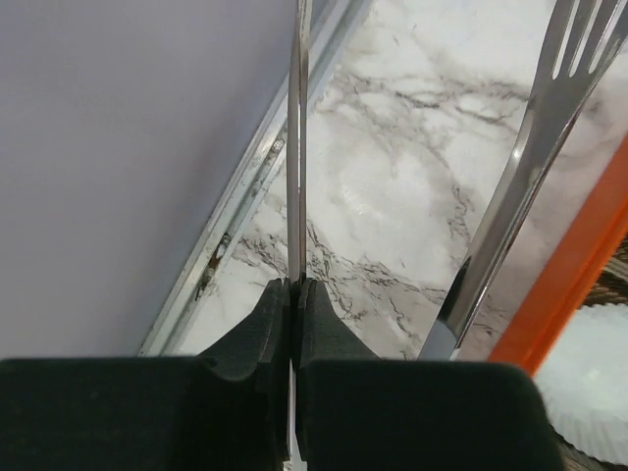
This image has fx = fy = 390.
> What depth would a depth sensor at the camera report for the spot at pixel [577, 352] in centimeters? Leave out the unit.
23.4
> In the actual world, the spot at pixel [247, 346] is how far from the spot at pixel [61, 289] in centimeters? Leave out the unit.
19.3
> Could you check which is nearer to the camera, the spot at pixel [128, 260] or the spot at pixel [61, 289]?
spot at pixel [61, 289]
